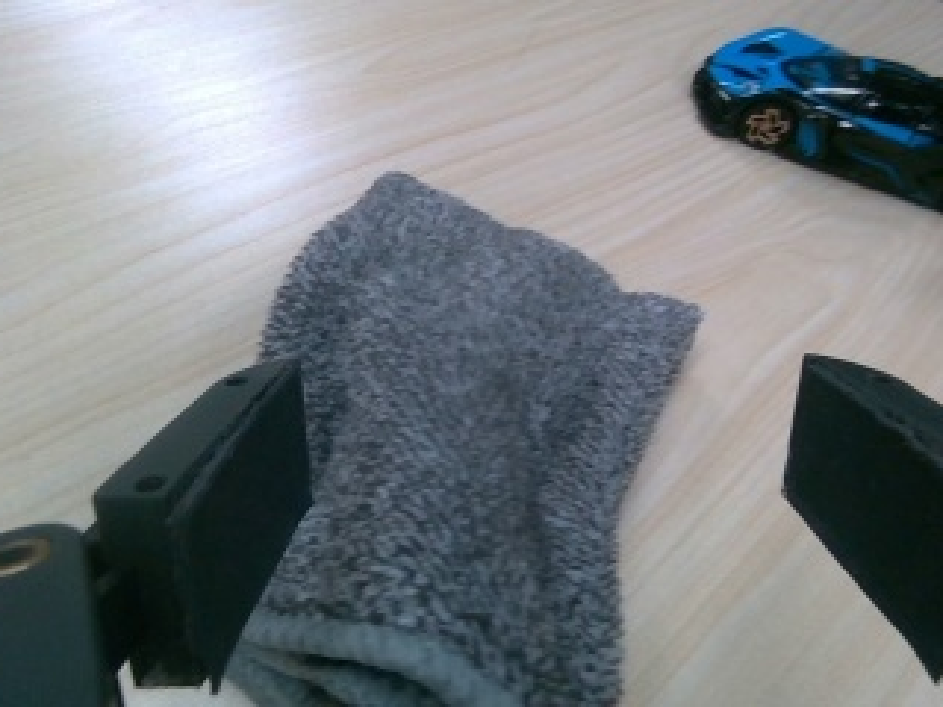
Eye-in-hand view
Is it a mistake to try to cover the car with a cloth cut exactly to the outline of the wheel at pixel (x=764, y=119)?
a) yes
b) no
a) yes
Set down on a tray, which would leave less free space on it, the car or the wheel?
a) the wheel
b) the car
b) the car
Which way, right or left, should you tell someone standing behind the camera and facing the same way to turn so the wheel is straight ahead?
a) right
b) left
a) right
